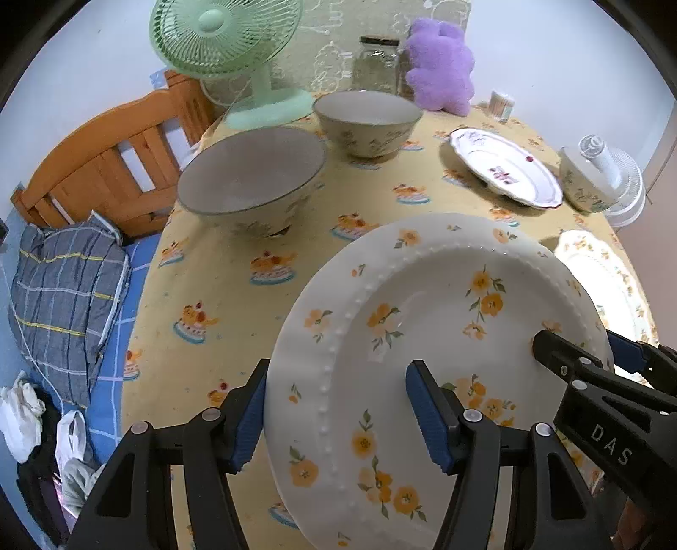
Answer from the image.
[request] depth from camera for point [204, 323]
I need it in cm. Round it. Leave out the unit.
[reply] 19
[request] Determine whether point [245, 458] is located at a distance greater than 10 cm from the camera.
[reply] no
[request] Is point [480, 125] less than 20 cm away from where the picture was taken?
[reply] no
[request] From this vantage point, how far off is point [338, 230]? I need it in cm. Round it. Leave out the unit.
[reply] 23
